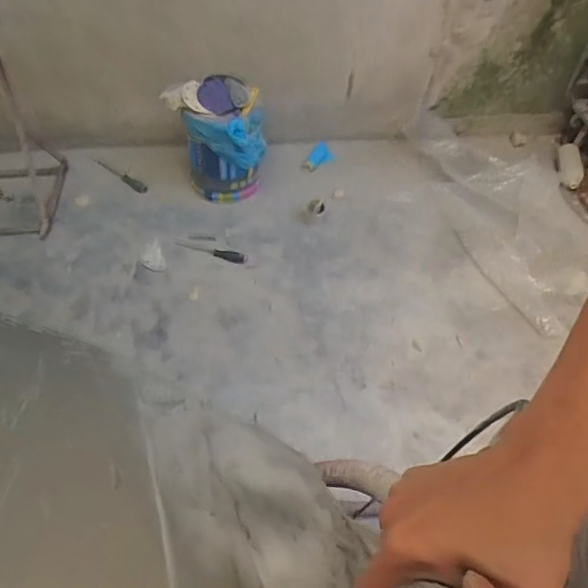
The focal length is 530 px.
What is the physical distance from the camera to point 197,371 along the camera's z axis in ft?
4.97

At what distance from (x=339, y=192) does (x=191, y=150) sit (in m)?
0.57

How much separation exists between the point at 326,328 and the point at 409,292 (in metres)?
0.31

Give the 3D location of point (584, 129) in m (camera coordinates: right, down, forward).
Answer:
(1.111, -0.631, 2.036)

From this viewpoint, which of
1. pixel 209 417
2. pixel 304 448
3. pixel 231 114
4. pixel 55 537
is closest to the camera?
pixel 55 537

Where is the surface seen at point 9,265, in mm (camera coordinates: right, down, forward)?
(-898, -91, 1677)

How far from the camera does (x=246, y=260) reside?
67.55 inches

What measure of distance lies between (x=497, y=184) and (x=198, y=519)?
1846 mm

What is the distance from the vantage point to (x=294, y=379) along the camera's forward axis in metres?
1.51

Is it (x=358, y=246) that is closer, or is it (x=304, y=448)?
(x=304, y=448)

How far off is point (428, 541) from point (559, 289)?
169.1 centimetres

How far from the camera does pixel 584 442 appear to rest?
269 millimetres

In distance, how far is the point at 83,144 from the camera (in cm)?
199.7

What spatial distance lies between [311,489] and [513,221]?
1635 mm

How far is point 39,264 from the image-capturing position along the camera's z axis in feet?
5.25

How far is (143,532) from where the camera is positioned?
389mm

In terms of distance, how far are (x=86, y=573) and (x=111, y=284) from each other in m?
1.38

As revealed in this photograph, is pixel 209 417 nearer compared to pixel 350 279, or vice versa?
pixel 209 417

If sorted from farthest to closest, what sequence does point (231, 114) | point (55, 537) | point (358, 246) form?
point (358, 246), point (231, 114), point (55, 537)

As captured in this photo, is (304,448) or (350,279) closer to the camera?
(304,448)

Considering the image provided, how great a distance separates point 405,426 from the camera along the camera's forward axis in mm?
1456

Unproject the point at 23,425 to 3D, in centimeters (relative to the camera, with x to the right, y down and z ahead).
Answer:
(-22.2, 10.8, 43.7)

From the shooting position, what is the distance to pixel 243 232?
1808 millimetres
